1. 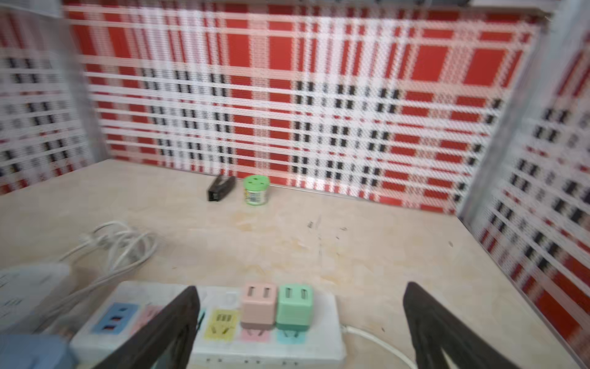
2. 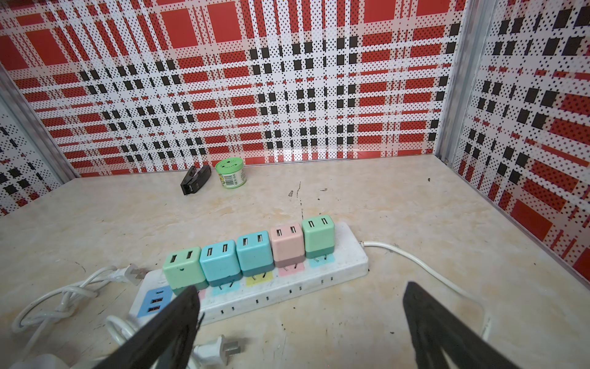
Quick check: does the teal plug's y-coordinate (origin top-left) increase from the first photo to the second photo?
no

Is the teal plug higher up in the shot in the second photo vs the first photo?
yes

